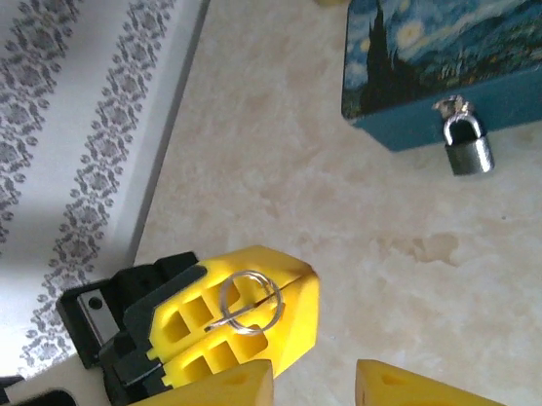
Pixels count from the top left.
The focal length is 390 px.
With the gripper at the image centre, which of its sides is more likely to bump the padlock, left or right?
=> right
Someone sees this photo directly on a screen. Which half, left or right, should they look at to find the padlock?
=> right
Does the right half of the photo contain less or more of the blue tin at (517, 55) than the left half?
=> more
